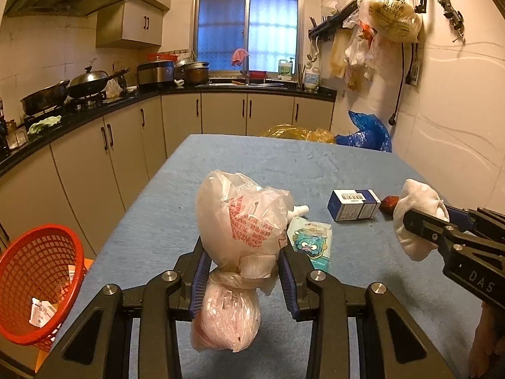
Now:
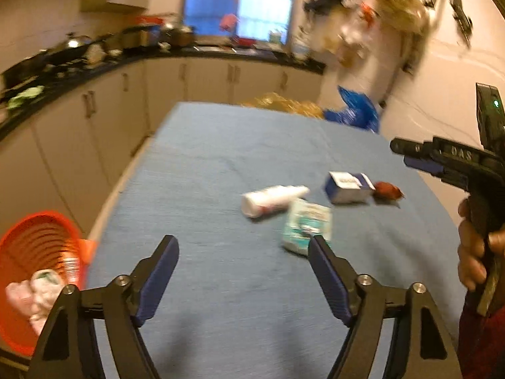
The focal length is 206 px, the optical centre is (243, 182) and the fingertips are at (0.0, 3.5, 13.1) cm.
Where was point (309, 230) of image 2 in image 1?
[308, 247]
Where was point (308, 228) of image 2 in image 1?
[306, 246]
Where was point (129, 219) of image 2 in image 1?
[126, 235]
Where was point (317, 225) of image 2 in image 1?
[316, 242]
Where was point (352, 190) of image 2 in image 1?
[355, 206]
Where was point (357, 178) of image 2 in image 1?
[362, 194]
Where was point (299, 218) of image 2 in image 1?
[298, 236]
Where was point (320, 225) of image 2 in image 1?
[319, 242]
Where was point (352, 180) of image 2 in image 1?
[356, 196]
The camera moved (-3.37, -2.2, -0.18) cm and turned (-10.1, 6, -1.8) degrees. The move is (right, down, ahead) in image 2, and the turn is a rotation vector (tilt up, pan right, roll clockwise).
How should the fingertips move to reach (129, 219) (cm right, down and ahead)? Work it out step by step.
Match in image 1: (126, 235)
Lens distortion: too large to triangulate
Estimated depth ≈ 22.4 cm
Right of the camera ≈ -14.2 cm
Down from the camera ≈ 4.6 cm
From the fingertips = (right, down, depth) - fingertips = (-14.2, 4.6, 22.4) - (0.0, 3.5, 13.1) = (-14.2, 1.1, 9.3) cm
Would the fingertips close on that exact spot? no
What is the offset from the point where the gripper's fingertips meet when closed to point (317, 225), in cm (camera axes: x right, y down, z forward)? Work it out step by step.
Match in image 1: (316, 242)
Lens distortion: small
Corrected for the turn = (316, 242) rotated by (10.1, -6, 1.8) degrees = (289, 205)
Parallax in x = 289 - 317 = -28 px
Pixels from centre = 289 - 243 = 46 px
Depth = (focal length * move right - pixels from centre * move ahead) / parallax = (206 * (-3.37) - 46 * (-0.18)) / (-28) = (-694.22 - (-8.28)) / (-28) = -685.94 / (-28) = 24.5 cm
Right of the camera ≈ 9.3 cm
Down from the camera ≈ 5.5 cm
From the fingertips = (right, down, depth) - fingertips = (9.3, 5.5, 24.5) - (0.0, 3.5, 13.1) = (9.3, 2.0, 11.4) cm
Would the fingertips close on that exact spot? no
